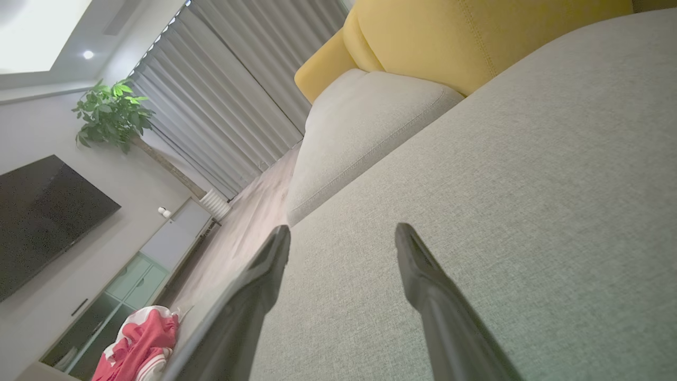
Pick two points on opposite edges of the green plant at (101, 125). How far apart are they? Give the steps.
Actual size ≈ 76.8 cm
Edges: (82, 144), (134, 97)
Size in pixels = √((134 − 82)² + (144 − 97)²) = 70 px
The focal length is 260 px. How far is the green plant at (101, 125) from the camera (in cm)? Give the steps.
Depth = focal length × actual size ÷ size in pixels = 260 × 76.8 ÷ 70 = 285.3 cm
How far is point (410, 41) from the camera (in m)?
0.759
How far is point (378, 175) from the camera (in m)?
0.405
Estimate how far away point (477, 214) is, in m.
0.222
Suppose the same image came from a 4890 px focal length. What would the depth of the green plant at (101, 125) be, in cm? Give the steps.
Depth = focal length × actual size ÷ size in pixels = 4890 × 76.8 ÷ 70 = 5365.0 cm
